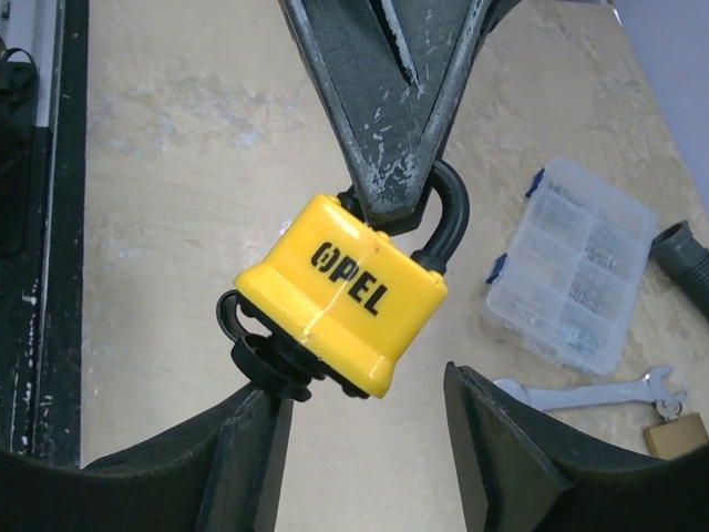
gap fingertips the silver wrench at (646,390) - 44.3 cm
